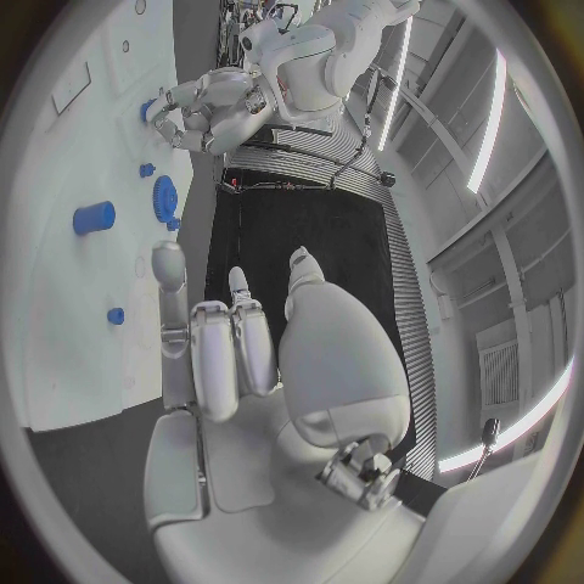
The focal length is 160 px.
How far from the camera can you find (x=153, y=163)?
16.3 centimetres

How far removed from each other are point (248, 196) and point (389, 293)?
1.15m

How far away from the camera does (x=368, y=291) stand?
1038 millimetres

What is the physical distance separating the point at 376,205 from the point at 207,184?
1.37 meters

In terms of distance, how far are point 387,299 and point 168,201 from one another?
1.30m

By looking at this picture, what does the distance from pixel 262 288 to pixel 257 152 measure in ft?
3.04

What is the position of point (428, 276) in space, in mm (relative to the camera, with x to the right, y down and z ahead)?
(1647, -143, 1459)

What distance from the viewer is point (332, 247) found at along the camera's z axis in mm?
1026

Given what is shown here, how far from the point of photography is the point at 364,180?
4.691ft

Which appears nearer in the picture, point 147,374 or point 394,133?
point 147,374

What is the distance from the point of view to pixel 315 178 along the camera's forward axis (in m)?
1.13

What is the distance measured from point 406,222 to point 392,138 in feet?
6.50

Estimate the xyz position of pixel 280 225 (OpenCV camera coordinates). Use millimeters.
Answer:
(-34, -324, 960)

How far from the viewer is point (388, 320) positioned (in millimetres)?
1050

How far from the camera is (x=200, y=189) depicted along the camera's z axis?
40.2 centimetres

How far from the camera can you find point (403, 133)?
2.01 meters

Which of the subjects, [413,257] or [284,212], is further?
[413,257]

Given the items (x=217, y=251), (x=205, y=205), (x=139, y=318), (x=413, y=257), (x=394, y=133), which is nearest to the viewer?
(x=139, y=318)

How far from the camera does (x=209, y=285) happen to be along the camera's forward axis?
0.79m

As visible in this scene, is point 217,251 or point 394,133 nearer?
point 217,251

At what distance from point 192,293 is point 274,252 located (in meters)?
0.57

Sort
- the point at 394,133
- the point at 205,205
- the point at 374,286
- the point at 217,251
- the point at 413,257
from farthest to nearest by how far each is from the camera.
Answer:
the point at 394,133, the point at 413,257, the point at 374,286, the point at 217,251, the point at 205,205

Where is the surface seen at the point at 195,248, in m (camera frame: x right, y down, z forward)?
(-0.253, -0.097, 0.410)
